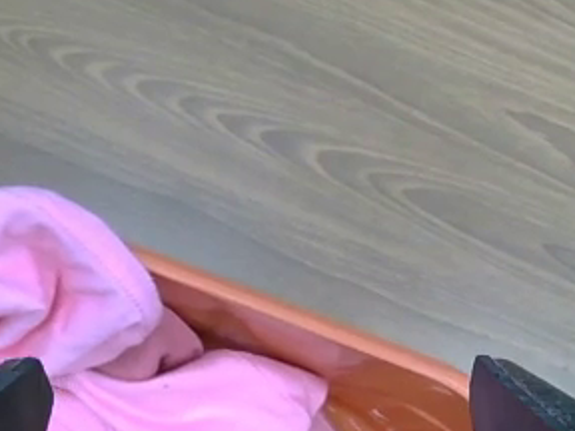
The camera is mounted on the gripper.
The spot at (372, 326) — depth? Roughly is fine. Don't use digits.
forty-five centimetres
does the spot at (254, 128) sit further than 100 centimetres away from the lens
(yes/no)
no
Which is further into the scene, the spot at (126, 316) or the spot at (432, 22)?
the spot at (432, 22)
What's the camera's distance to the spot at (354, 148)? Roughly is fine. Don't use digits.
forty-eight centimetres
Please tell me the depth of the spot at (382, 308) as seen from the camera. Roughly is fine. Don't use digits.
forty-six centimetres
80 centimetres: is the spot at (234, 262) farther than that from the camera? (yes/no)
no
Kindly provide the distance between the spot at (126, 316) and the spot at (372, 326). Roughly is fine. Don't use digits.
twenty-two centimetres
So how far is the spot at (234, 262) from the spot at (354, 148)? Roughly is fine. Don't use digits.
ten centimetres
